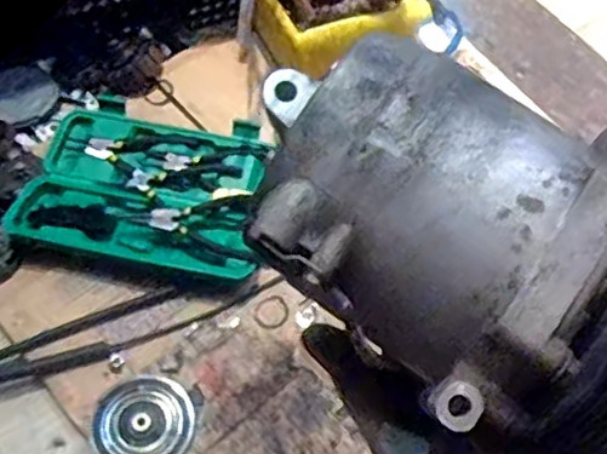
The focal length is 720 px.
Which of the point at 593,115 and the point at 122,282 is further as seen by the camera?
the point at 593,115

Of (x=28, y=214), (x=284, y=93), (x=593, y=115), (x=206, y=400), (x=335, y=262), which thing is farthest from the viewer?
(x=593, y=115)

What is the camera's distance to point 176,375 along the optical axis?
83.4 cm

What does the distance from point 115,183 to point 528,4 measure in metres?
0.709

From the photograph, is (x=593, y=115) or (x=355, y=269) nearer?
(x=355, y=269)

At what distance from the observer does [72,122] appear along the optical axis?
997mm

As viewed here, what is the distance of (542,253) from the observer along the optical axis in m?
0.256

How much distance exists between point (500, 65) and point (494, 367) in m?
0.909

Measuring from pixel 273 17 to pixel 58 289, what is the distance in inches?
17.93

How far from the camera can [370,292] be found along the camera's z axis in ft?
0.924

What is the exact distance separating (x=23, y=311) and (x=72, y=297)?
2.20 inches

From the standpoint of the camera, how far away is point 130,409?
807 millimetres

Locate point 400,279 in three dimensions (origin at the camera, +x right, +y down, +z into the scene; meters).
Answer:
(0.037, 0.020, 0.274)

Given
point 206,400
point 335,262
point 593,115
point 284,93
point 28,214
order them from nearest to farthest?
point 335,262 < point 284,93 < point 206,400 < point 28,214 < point 593,115

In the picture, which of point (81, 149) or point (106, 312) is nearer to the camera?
point (106, 312)

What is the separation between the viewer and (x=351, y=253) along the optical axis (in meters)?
0.276

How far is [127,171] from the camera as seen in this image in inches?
37.43

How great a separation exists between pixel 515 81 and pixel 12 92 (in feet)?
2.402

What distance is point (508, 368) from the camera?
10.77 inches

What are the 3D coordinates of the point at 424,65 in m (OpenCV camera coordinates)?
(0.048, -0.063, 0.283)

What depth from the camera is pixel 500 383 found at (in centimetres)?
27.3

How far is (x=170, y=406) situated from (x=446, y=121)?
626 millimetres

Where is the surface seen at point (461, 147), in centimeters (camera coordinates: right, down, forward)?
(5.8, -3.0, 26.6)
